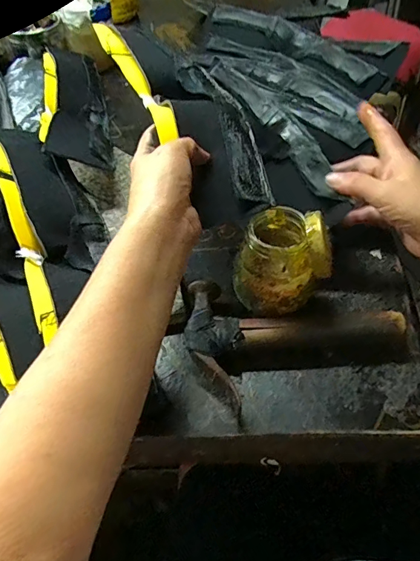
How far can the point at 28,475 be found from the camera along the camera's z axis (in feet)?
0.680

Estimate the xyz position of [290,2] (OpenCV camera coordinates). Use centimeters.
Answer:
(15.9, -54.6, 83.3)

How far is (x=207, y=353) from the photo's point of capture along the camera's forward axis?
343mm

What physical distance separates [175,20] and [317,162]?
547mm

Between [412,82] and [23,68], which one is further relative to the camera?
[412,82]

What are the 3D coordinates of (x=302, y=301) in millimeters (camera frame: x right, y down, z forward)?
(81, 18, 368)

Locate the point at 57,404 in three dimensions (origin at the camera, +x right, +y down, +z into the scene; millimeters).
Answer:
(-83, 67, 230)

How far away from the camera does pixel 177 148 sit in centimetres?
32.2

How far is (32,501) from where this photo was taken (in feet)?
0.670

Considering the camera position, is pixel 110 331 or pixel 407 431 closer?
pixel 110 331

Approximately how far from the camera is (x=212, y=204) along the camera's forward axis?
1.189 feet

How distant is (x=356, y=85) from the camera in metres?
0.550

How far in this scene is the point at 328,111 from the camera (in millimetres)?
512

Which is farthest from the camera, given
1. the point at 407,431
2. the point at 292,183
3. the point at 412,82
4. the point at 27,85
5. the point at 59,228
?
the point at 412,82

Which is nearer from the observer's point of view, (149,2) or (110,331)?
(110,331)

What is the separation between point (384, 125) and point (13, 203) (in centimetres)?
34.2

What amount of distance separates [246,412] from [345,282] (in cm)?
16.2

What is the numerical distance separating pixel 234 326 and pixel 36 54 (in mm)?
510

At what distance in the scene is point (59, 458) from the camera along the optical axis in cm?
21.7

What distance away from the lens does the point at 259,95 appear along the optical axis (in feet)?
1.705

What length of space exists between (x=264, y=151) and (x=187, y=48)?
0.348m

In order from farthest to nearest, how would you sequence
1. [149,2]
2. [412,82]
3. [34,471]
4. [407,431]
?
[412,82] > [149,2] > [407,431] > [34,471]

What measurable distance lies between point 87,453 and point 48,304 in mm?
143
